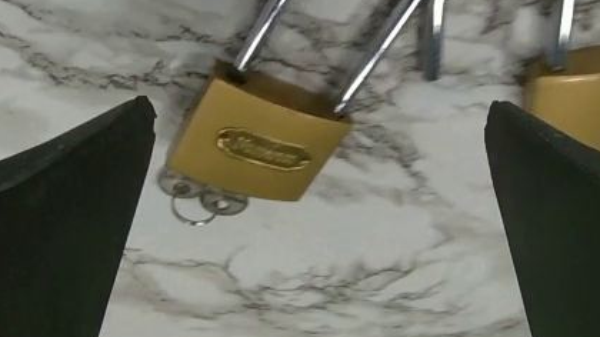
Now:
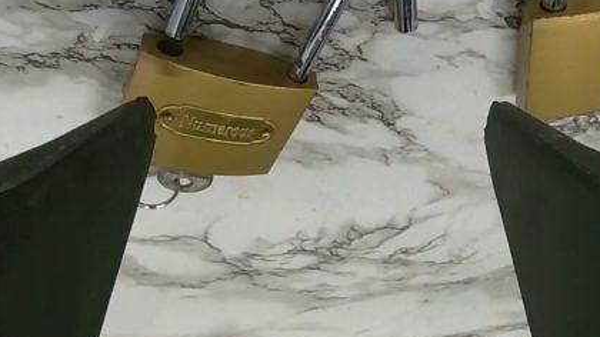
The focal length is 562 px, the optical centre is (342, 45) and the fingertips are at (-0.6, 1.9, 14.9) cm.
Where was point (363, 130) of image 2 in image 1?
[383, 170]
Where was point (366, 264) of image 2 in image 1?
[368, 308]
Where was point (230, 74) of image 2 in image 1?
[284, 104]
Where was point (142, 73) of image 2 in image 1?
[209, 97]
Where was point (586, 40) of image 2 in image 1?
[580, 98]
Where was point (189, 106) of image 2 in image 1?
[245, 129]
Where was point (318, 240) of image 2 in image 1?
[328, 278]
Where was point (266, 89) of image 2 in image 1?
[311, 119]
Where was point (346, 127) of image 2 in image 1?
[368, 166]
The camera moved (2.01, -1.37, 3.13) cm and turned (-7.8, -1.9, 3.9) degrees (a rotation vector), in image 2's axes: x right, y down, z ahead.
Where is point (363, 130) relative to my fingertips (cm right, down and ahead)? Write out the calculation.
Match in image 1: (383, 170)
Lens distortion: small
Without the rotation = (383, 170) rotated by (7.8, 1.9, -3.9) degrees = (406, 88)
Disparity in x = 406 - 363 = 43 px
Pixels from centre = 406 - 342 = 64 px
Depth = (focal length × move right - pixels from centre × move ahead) / disparity = (562 × 2.01 - 64 × 3.13) / 43 = (1129.62 - 200.32) / 43 = 929.3 / 43 = 21.6 cm
Right of the camera = (x - centre x) × depth / focal length = (363 - 342) × 21.6 / 562 = 0.8 cm
Down from the camera = (y - centre y) × depth / focal length = (130 - 45) × 21.6 / 562 = 3.3 cm
Offset = (right, down, depth) - fingertips = (0.8, 3.3, 21.6) - (-0.6, 1.9, 14.9) = (1.4, 1.4, 6.7) cm
Is that point where the fingertips would close? no
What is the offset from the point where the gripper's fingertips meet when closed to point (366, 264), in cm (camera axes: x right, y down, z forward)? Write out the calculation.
Match in image 1: (368, 308)
Lens distortion: small
Without the rotation = (368, 308) rotated by (7.8, 1.9, -3.9) degrees = (399, 218)
Disparity in y = 218 - 264 = -46 px
Pixels from centre = 218 - 45 = 173 px
Depth = (focal length × move down - pixels from centre × move ahead) / disparity = (562 × (-1.37) - 173 × 3.13) / (-46) = (-769.94 - 541.49) / (-46) = -1311.43 / (-46) = 28.5 cm
Right of the camera = (x - centre x) × depth / focal length = (366 - 342) × 28.5 / 562 = 1.2 cm
Down from the camera = (y - centre y) × depth / focal length = (264 - 45) × 28.5 / 562 = 11.1 cm
Offset = (right, down, depth) - fingertips = (1.2, 11.1, 28.5) - (-0.6, 1.9, 14.9) = (1.8, 9.2, 13.6) cm
Is that point where the fingertips would close? no
